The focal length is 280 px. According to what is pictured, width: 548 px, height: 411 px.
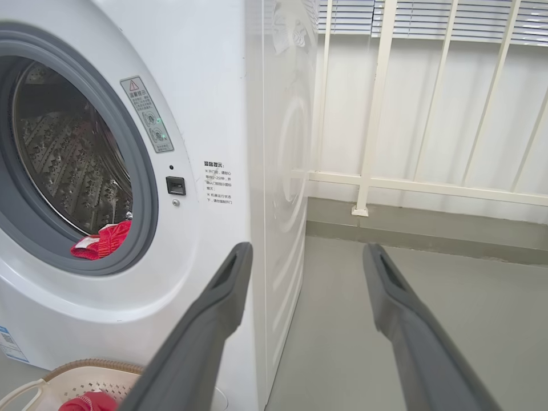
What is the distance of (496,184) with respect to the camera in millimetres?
1169

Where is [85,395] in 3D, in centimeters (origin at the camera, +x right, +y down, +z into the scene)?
(-26.1, 26.2, 37.8)

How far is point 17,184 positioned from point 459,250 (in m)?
1.312

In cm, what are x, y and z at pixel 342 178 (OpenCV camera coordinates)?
(29.7, -11.9, 122.8)

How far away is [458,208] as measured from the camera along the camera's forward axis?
1265 mm

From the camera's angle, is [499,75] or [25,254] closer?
[25,254]

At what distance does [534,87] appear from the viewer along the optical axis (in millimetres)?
1029

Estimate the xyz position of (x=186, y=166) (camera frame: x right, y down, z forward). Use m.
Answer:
(-0.101, -0.044, 0.336)

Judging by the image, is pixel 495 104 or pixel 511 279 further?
pixel 495 104

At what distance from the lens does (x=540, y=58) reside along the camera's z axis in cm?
99.1

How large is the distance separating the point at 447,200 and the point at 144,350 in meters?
1.340

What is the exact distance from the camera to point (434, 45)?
1.081 m

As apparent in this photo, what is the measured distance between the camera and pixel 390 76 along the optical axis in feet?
3.815

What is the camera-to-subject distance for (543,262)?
3.159ft

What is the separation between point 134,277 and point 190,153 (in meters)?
0.239

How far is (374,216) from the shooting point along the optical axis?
1.223 metres

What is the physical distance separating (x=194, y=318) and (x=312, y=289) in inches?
33.16

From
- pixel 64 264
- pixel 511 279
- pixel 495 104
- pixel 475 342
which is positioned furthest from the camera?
pixel 495 104

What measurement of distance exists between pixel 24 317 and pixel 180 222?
419 millimetres

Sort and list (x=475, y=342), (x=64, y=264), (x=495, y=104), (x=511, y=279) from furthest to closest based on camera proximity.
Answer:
1. (x=495, y=104)
2. (x=511, y=279)
3. (x=475, y=342)
4. (x=64, y=264)

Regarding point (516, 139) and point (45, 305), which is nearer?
point (45, 305)

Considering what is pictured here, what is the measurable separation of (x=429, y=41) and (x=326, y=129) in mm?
516

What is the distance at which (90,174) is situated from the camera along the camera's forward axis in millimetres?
740
